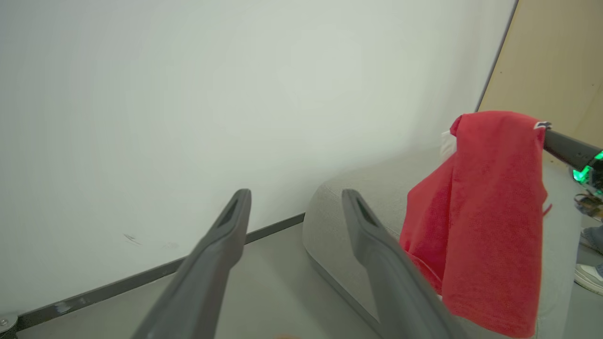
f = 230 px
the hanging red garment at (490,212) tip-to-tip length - 246 millimeters
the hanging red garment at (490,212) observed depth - 246 millimeters
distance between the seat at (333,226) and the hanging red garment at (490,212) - 404 millimeters
